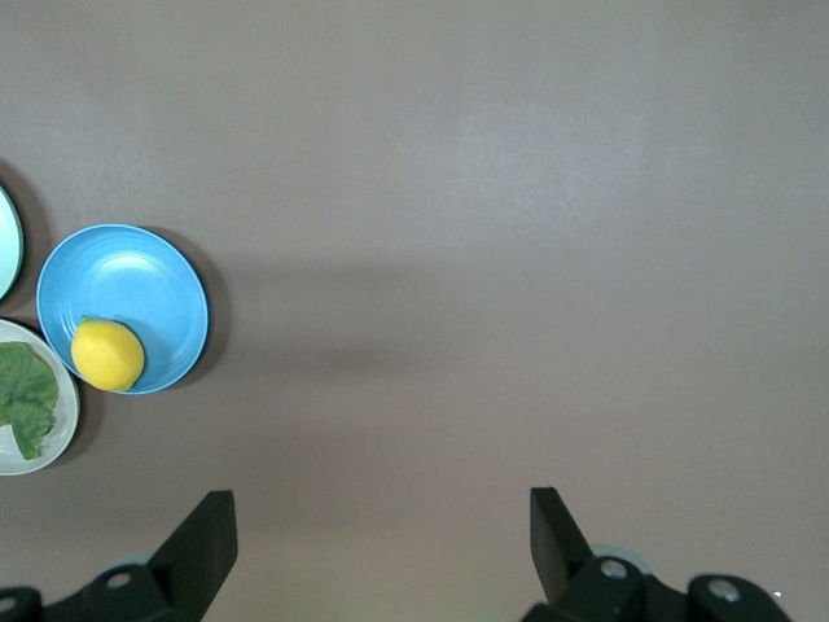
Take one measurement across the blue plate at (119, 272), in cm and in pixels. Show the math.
Real size ≈ 19.7 cm
Edges: (39, 279), (206, 334)
Size in the image = √((206 - 39)² + (334 - 279)²) = 176 px
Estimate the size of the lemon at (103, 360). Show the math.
Real size ≈ 7.3 cm
Edges: (92, 384), (122, 324)
Size in the image = √((122 - 92)² + (384 - 324)²) = 67 px
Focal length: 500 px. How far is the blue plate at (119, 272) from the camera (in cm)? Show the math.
Distance from the camera = focal length × real size / size in the image = 500 × 19.7 / 176 = 56.0 cm
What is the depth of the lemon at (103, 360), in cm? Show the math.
Distance from the camera = focal length × real size / size in the image = 500 × 7.3 / 67 = 54.5 cm
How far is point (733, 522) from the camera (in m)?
0.611
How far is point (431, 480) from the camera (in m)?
0.615
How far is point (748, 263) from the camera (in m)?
0.548
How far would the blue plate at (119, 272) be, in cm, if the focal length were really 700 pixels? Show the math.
Distance from the camera = focal length × real size / size in the image = 700 × 19.7 / 176 = 78.4 cm
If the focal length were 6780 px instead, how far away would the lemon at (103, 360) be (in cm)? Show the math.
Distance from the camera = focal length × real size / size in the image = 6780 × 7.3 / 67 = 738.7 cm
